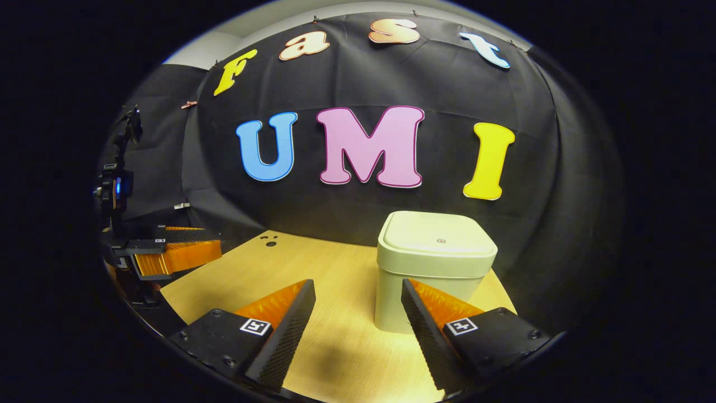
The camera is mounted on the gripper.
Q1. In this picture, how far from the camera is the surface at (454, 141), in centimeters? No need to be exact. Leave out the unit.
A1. 47

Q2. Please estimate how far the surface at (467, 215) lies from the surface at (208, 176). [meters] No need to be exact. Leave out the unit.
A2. 1.22

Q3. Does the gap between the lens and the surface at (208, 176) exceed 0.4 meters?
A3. yes

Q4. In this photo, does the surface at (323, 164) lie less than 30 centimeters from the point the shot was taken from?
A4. no

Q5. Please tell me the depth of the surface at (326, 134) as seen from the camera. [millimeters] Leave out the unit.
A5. 559

